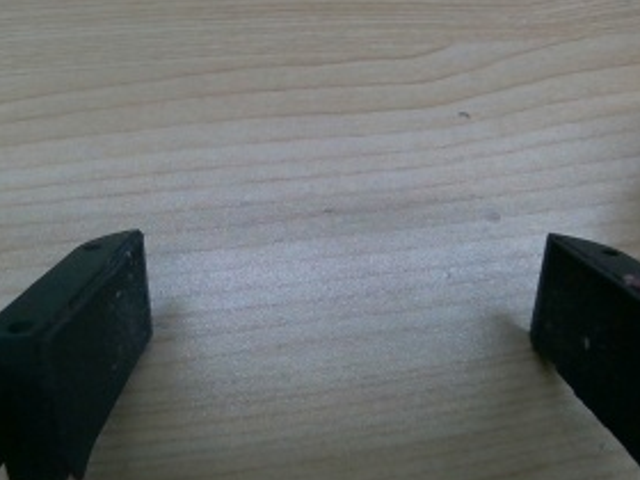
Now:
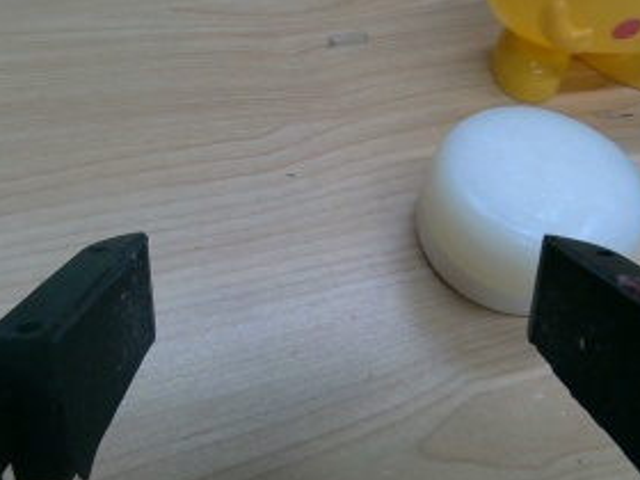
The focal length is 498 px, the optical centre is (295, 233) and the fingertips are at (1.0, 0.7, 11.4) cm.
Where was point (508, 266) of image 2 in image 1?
out of view
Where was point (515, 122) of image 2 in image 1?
out of view
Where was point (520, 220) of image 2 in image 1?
out of view
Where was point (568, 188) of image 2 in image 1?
out of view
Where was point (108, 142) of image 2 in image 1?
[206, 49]
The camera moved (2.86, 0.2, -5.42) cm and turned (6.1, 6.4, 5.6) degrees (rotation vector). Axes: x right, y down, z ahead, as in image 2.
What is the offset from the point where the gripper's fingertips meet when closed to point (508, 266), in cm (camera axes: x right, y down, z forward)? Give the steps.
Same point in image 1: out of view, so can't triangulate
Depth by eye ≈ 13.9 cm
Right of the camera = (x − centre x) × depth / focal length = (508 − 295) × 13.9 / 498 = 5.9 cm
Down from the camera = (y − centre y) × depth / focal length = (266 − 233) × 13.9 / 498 = 0.9 cm
From the fingertips = (right, down, depth) − fingertips = (5.9, 0.9, 13.9) − (1.0, 0.7, 11.4) = (4.9, 0.2, 2.5) cm
Between the fingers? no
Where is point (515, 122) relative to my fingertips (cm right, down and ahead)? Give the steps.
Same point in image 1: out of view, so can't triangulate
Depth by eye ≈ 15.7 cm
Right of the camera = (x − centre x) × depth / focal length = (515 − 295) × 15.7 / 498 = 6.9 cm
Down from the camera = (y − centre y) × depth / focal length = (122 − 233) × 15.7 / 498 = -3.5 cm
From the fingertips = (right, down, depth) − fingertips = (6.9, -3.5, 15.7) − (1.0, 0.7, 11.4) = (5.9, -4.2, 4.3) cm
Between the fingers? no
